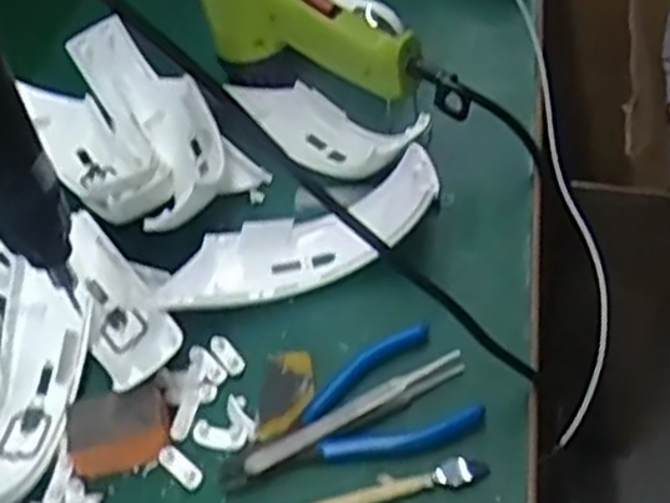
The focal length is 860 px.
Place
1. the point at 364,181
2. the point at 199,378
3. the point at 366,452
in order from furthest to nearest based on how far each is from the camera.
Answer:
the point at 364,181 > the point at 199,378 > the point at 366,452

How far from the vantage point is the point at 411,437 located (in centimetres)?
39.7

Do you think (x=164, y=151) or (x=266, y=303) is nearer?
(x=266, y=303)

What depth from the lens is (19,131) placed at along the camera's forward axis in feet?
1.049

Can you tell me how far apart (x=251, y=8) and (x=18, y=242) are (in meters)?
0.230

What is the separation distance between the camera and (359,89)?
0.503 m

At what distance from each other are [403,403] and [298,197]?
147 mm

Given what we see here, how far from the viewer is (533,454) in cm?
38.6

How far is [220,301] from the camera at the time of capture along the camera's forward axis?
17.73 inches

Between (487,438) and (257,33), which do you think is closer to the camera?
(487,438)

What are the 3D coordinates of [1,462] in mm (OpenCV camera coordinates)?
(-162, 103, 416)

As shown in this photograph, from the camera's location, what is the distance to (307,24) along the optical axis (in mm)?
500

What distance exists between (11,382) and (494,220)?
277 millimetres

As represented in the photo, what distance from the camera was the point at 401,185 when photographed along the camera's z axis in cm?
44.8

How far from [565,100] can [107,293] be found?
0.544m

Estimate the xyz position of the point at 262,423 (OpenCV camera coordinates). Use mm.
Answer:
(-35, 82, 410)

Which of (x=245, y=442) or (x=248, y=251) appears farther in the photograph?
(x=248, y=251)

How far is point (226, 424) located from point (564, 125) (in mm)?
555

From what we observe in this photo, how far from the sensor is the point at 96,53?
1.864 ft

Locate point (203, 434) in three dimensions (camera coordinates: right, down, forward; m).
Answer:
(-0.064, 0.089, 0.417)

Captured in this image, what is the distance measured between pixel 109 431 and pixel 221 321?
0.084 metres

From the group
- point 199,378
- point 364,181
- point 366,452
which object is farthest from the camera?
point 364,181

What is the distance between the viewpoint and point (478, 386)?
412 millimetres
